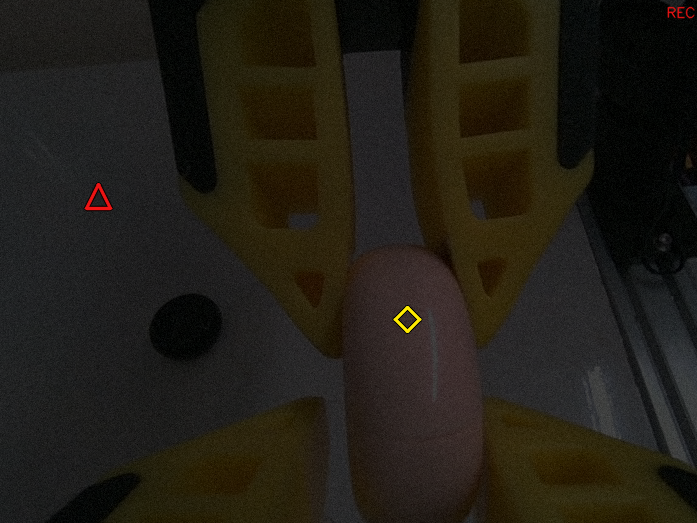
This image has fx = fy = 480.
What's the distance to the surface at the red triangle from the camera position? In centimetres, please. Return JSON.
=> {"estimate_cm": 44.8}
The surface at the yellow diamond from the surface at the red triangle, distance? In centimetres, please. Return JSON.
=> {"estimate_cm": 47.2}
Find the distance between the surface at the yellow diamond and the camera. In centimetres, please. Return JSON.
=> {"estimate_cm": 7.0}
